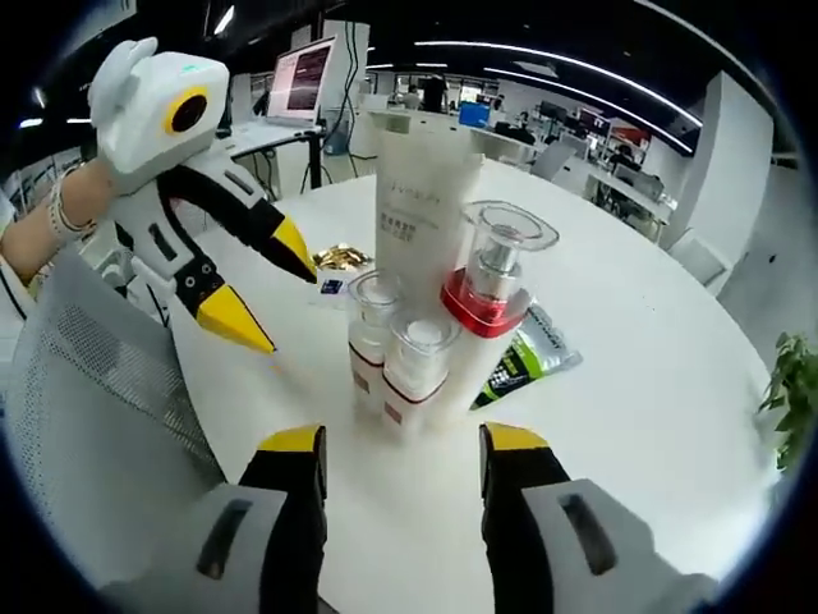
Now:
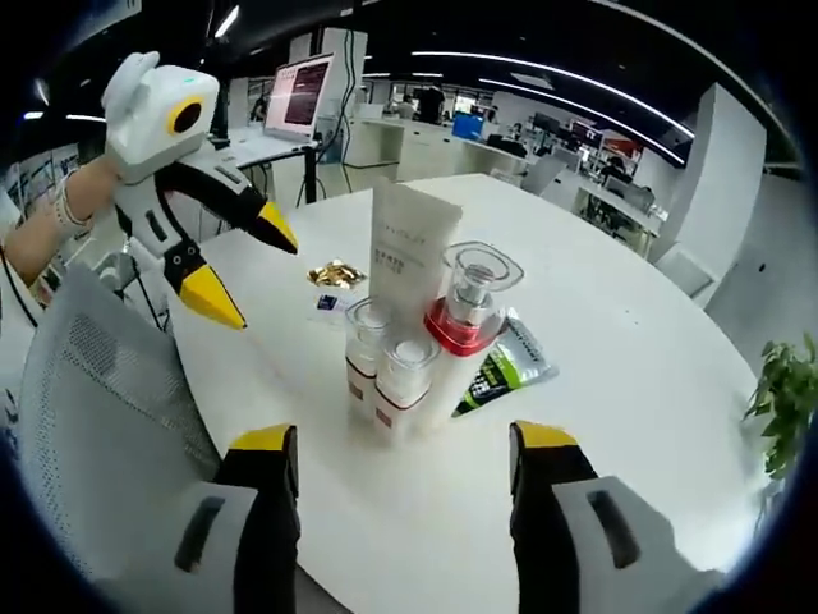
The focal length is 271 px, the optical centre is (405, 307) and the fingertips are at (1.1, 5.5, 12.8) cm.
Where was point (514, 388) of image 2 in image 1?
[535, 377]
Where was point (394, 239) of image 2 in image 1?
[402, 201]
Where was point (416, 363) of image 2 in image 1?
[431, 346]
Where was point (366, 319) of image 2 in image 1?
[370, 294]
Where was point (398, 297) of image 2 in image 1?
[408, 269]
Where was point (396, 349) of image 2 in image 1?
[407, 330]
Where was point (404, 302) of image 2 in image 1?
[416, 275]
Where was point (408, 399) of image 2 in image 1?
[421, 391]
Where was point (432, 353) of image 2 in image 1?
[451, 334]
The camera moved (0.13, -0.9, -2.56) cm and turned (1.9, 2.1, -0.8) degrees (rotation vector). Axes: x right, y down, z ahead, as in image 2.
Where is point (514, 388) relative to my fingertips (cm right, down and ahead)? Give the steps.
Same point in image 1: (535, 377)
Lens distortion: too large to triangulate
Depth ≈ 26.7 cm
Right of the camera ≈ 11.8 cm
Down from the camera ≈ 8.7 cm
Offset = (right, down, depth) - fingertips = (11.8, 8.7, 26.7) - (1.1, 5.5, 12.8) = (10.7, 3.2, 13.9) cm
Between the fingers? no
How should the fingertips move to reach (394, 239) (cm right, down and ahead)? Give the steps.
Same point in image 1: (402, 201)
Lens distortion: too large to triangulate
Depth ≈ 15.3 cm
Right of the camera = (x - centre x) * depth / focal length = (394 - 405) * 15.3 / 271 = -0.6 cm
Down from the camera = (y - centre y) * depth / focal length = (239 - 307) * 15.3 / 271 = -3.8 cm
Offset = (right, down, depth) - fingertips = (-0.6, -3.8, 15.3) - (1.1, 5.5, 12.8) = (-1.7, -9.3, 2.5) cm
Between the fingers? no
